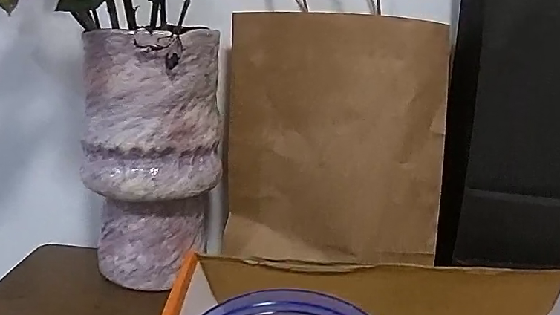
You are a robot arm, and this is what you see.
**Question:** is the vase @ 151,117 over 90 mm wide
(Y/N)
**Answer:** Y

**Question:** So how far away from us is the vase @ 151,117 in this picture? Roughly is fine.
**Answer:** 45 cm

